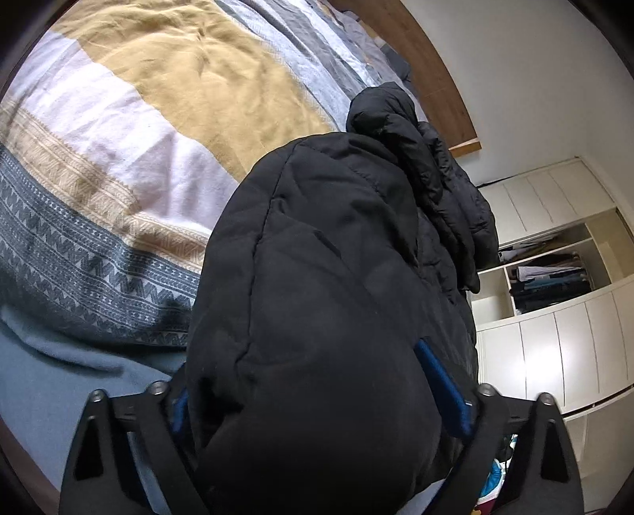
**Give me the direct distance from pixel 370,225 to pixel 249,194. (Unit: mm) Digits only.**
73

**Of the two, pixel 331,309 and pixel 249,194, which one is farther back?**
pixel 249,194

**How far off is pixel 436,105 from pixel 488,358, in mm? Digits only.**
1978

